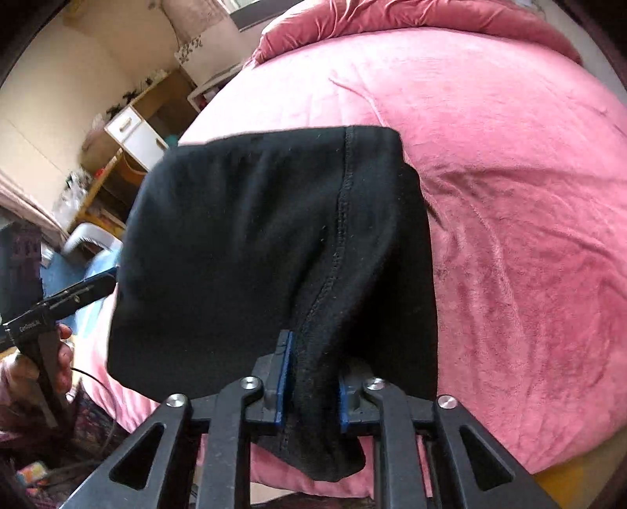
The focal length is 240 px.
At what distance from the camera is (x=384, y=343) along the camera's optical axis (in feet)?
0.360

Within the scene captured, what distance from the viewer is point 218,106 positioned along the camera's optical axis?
1.741ft

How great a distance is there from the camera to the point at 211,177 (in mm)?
140

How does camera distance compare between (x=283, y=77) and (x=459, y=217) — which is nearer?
(x=459, y=217)

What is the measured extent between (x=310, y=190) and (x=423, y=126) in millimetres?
182

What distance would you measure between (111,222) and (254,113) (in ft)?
4.250

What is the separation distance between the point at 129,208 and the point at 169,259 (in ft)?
5.459

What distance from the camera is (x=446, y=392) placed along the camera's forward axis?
0.377 feet

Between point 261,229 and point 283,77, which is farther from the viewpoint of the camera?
point 283,77

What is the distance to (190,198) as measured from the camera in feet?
0.469

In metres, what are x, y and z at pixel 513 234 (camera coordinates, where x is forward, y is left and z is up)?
(0.132, -0.152, 0.029)

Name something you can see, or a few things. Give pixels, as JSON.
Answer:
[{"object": "pink blanket-covered bed", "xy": [529, 196]}]

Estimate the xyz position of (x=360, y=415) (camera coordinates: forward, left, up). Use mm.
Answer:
(63, -15, -43)

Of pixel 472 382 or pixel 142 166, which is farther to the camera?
pixel 142 166

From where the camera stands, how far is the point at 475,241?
5.66 inches

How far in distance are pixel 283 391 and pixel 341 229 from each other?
2.77 inches

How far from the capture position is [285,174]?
0.404ft

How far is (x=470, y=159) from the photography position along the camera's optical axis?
16.3cm
